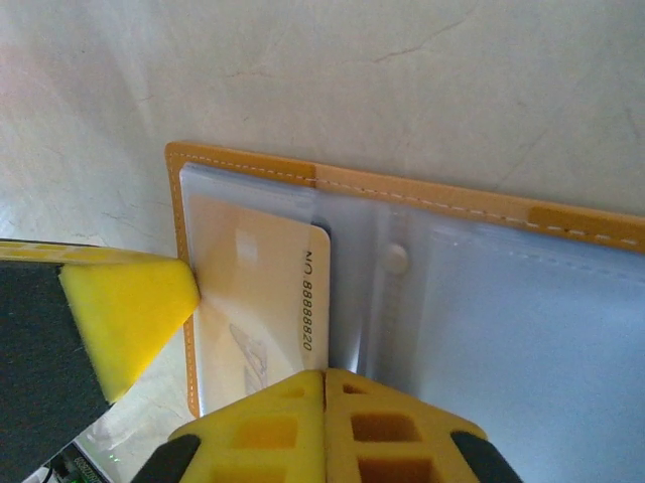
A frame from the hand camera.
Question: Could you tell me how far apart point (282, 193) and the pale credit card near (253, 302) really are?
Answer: 3.6 centimetres

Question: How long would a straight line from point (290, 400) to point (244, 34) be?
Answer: 8.1 centimetres

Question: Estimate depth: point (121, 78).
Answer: 12.8 centimetres

